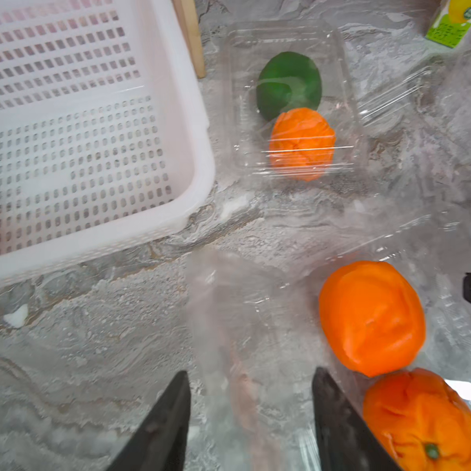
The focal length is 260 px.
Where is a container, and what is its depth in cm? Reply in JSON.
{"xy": [253, 41], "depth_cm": 37.3}
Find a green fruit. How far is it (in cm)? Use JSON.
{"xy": [287, 89], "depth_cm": 27.2}
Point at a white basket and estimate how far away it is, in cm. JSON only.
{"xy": [52, 94], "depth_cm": 31.1}
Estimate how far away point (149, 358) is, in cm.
23.5
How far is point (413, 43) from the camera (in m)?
0.37
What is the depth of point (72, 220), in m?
0.27
